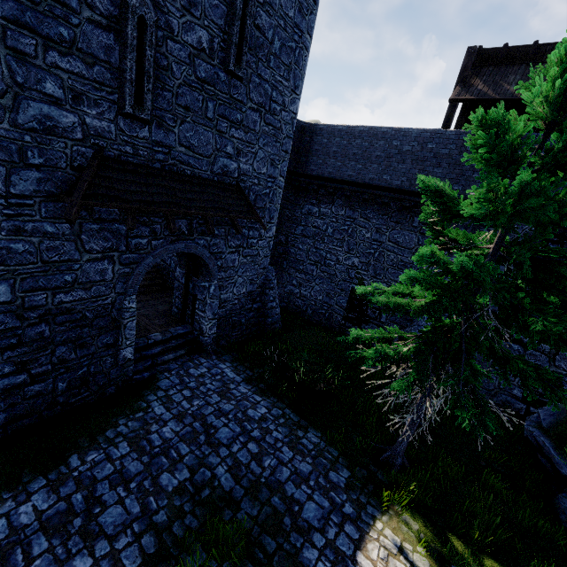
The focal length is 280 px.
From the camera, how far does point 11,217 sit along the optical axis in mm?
5652

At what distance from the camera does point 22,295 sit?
20.4ft

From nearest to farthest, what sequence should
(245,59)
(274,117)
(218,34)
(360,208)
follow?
1. (218,34)
2. (245,59)
3. (274,117)
4. (360,208)

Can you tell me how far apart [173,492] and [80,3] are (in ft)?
32.5

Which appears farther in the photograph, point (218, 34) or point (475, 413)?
point (218, 34)

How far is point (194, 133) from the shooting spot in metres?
8.12

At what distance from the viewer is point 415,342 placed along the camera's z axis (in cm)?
630

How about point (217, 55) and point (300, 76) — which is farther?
point (300, 76)

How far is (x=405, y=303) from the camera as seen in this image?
5.76 m

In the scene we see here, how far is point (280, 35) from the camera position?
9359 mm

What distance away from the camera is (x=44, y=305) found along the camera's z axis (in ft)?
21.7

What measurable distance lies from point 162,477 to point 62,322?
14.3ft

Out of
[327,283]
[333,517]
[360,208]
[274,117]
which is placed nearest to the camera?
[333,517]

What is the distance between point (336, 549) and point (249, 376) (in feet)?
18.6

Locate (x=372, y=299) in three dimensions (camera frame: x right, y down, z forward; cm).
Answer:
(181, 33, 576)

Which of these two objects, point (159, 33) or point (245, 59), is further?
point (245, 59)

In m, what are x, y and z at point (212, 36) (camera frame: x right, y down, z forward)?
(-1.91, -6.62, 7.61)

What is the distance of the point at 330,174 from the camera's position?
14938 millimetres

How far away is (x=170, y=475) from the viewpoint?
6.30 m

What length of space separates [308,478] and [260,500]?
1225 mm

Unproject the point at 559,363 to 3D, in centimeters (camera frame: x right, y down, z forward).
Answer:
(1070, 311, 1099)

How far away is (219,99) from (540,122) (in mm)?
7773

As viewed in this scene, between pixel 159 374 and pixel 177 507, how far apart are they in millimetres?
4406
